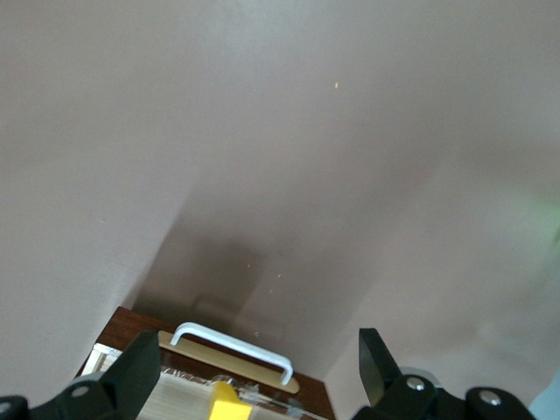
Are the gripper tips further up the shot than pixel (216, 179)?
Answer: no
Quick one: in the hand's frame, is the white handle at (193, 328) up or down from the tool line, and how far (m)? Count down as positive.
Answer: 0.11
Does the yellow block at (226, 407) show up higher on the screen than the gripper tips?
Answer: no
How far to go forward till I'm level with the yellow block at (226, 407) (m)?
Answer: 0.24
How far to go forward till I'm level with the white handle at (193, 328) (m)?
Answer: 0.24
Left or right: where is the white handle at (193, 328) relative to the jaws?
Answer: left
